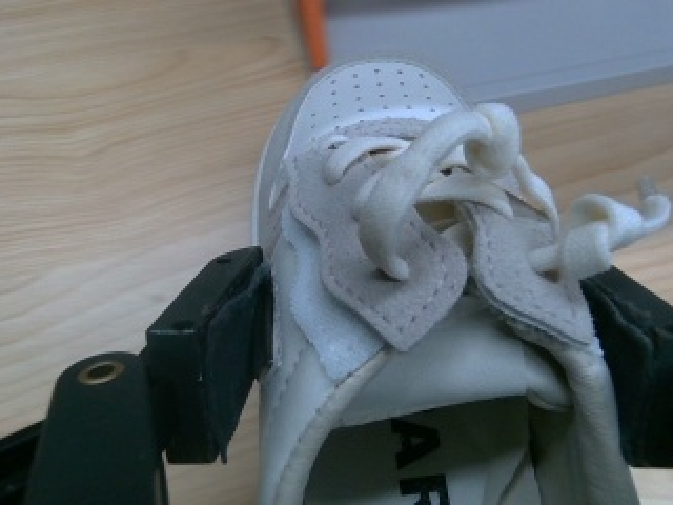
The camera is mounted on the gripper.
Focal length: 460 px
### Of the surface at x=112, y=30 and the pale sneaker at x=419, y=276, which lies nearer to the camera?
the pale sneaker at x=419, y=276

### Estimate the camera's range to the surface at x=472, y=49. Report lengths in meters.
0.208 meters

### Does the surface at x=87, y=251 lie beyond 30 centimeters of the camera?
nope

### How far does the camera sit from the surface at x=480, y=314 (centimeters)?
6.9 centimeters

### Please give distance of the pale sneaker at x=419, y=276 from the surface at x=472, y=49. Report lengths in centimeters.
17.9 centimeters

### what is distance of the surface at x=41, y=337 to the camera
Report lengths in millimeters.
156 millimeters

